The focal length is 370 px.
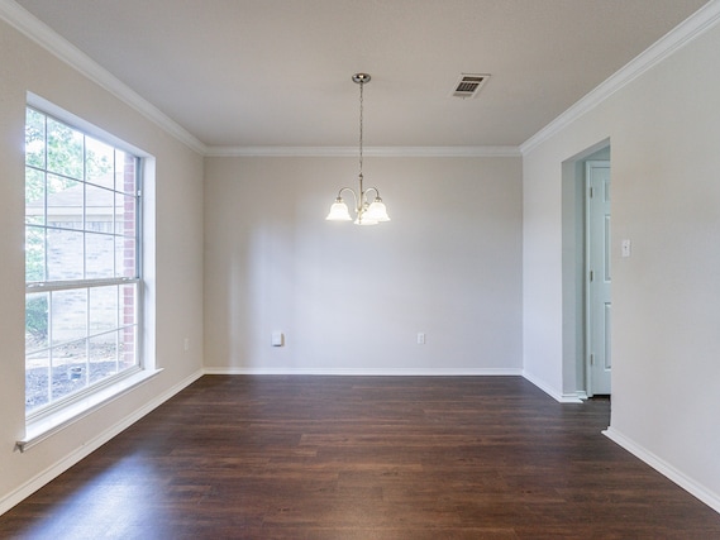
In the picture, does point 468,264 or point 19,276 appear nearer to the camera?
point 19,276

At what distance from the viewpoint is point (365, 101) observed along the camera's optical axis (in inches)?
117

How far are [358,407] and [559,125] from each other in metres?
3.15

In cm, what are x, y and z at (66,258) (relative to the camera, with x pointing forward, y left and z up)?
(244, 194, 8)

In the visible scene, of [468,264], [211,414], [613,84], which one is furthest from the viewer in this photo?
[468,264]

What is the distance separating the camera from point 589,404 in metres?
3.32

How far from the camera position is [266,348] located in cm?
421

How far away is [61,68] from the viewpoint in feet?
7.37

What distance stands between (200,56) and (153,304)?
2.08 meters

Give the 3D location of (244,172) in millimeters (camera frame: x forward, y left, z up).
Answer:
(4222, 1324, 1122)

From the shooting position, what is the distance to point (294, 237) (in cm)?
422

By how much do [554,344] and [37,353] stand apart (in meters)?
4.05

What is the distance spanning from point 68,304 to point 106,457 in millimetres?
1040

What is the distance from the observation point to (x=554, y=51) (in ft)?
7.45

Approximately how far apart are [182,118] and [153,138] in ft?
1.09

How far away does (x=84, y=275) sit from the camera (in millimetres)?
2605

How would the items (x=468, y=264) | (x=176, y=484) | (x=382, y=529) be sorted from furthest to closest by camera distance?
1. (x=468, y=264)
2. (x=176, y=484)
3. (x=382, y=529)

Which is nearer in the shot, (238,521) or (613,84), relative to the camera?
(238,521)

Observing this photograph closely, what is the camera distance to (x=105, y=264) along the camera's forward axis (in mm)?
2855

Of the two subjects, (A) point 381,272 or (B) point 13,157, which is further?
(A) point 381,272

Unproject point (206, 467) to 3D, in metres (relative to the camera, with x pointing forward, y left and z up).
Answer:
(2.29, 0.95, -1.23)

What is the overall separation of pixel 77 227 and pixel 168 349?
1457 mm

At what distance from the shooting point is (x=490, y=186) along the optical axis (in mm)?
4195
